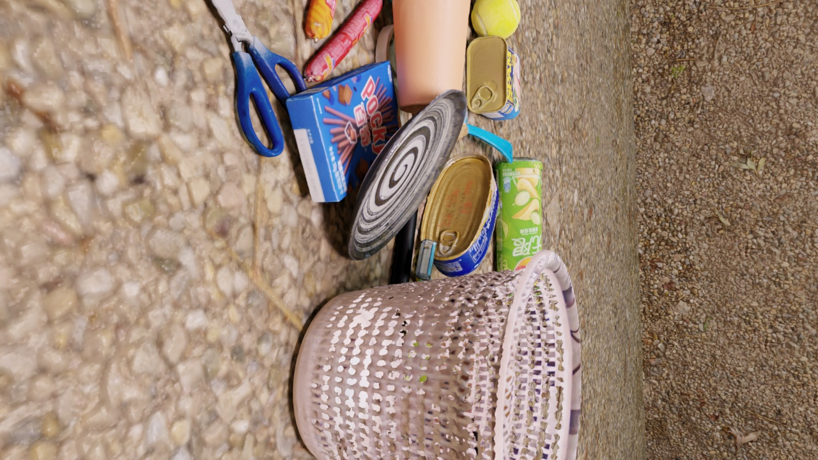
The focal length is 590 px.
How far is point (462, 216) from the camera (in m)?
0.659
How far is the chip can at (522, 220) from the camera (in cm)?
88.2
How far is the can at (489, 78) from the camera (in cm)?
81.2
